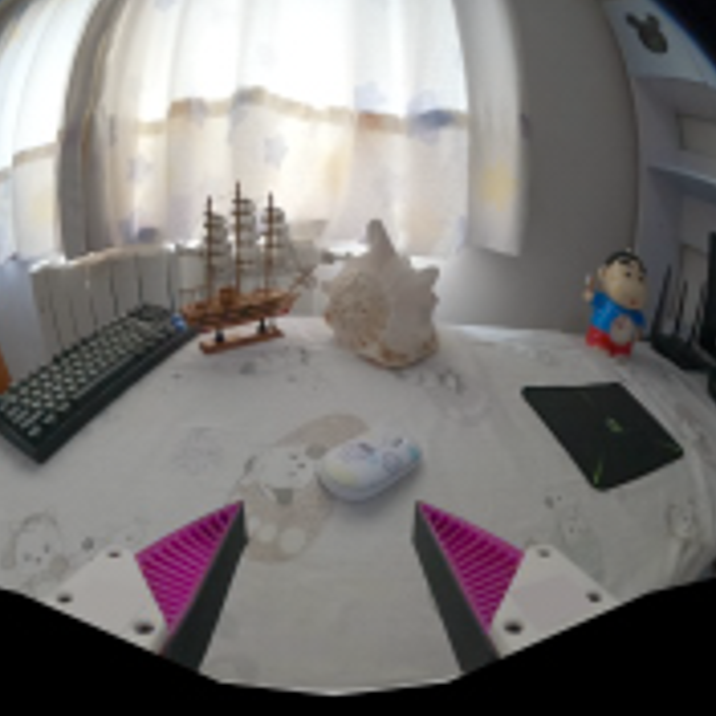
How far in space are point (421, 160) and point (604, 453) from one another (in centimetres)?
61.5

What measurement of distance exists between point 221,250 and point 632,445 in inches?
24.14

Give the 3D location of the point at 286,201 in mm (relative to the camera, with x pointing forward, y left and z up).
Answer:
(750, 158, 361)

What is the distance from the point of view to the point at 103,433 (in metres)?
0.302

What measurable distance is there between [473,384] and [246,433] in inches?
11.98

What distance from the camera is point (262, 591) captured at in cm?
19.3

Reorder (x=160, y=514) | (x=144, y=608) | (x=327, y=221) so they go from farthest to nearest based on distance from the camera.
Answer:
1. (x=327, y=221)
2. (x=160, y=514)
3. (x=144, y=608)

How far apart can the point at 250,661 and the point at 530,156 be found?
1.035 m

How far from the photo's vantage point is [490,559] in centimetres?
9.9

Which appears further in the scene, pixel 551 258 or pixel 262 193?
pixel 551 258

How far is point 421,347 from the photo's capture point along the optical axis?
51.9cm

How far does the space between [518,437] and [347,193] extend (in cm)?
57.8

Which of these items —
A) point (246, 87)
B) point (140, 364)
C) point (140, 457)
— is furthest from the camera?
point (246, 87)

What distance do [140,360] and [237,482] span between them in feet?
0.812

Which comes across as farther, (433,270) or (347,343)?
(347,343)

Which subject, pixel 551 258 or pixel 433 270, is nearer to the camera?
pixel 433 270

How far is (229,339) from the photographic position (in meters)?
0.516

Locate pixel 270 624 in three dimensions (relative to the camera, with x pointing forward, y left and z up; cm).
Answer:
(17.1, 5.2, -16.7)

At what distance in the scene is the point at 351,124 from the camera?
0.619 m

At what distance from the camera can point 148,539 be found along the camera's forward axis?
0.209 m

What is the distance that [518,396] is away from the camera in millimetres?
452

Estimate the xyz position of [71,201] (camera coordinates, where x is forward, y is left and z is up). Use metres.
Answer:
(0.533, 0.630, 0.365)

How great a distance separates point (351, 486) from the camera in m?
0.272
